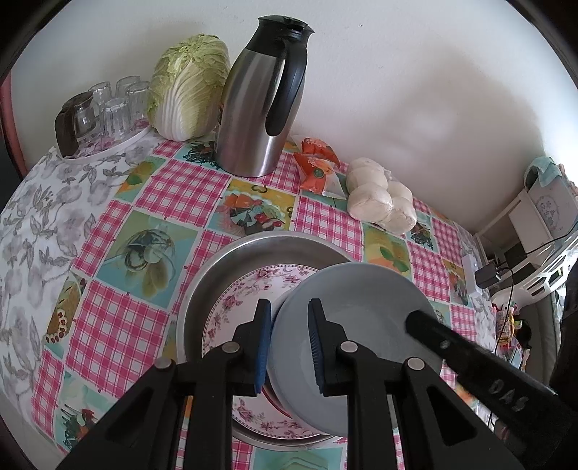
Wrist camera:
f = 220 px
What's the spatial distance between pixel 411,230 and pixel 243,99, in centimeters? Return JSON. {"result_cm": 43.1}
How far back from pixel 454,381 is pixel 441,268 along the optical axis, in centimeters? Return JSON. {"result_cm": 13.7}
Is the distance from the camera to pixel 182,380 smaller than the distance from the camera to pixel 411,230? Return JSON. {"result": true}
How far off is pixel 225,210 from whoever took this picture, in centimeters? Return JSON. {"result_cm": 31.7}
